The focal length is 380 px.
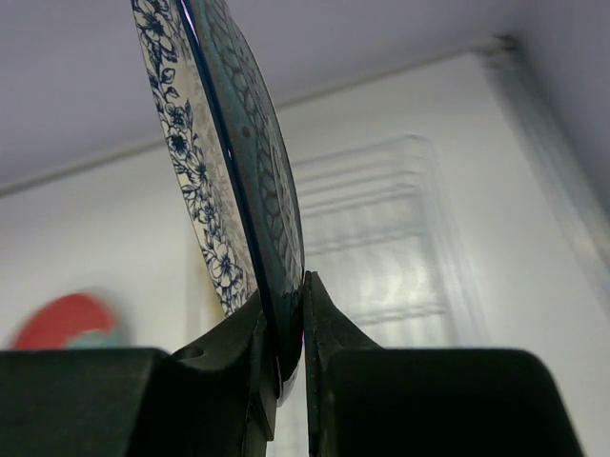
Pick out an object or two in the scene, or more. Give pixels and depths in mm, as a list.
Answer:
- plate (205, 162): 231 mm

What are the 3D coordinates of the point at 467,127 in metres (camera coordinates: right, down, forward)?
(0.240, -0.156, 0.560)

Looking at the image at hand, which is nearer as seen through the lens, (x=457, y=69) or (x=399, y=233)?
(x=399, y=233)

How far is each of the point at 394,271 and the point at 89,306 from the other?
45.3 centimetres

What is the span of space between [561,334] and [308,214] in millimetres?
355

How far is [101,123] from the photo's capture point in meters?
0.678

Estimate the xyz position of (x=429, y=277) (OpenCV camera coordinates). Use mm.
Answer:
(159, 60, 490)

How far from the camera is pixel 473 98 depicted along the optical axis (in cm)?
57.7

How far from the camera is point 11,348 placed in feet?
1.866

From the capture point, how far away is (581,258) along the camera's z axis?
1.487 ft

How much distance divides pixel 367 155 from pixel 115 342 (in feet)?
1.519

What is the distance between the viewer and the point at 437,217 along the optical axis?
1.699 ft

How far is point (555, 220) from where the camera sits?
47.7 centimetres

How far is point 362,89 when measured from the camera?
0.640 meters

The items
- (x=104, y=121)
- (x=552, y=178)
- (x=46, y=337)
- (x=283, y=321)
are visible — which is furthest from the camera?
(x=104, y=121)

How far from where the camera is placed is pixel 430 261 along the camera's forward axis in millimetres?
498

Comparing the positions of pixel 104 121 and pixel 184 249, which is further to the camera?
pixel 104 121

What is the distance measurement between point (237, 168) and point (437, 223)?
46.5cm
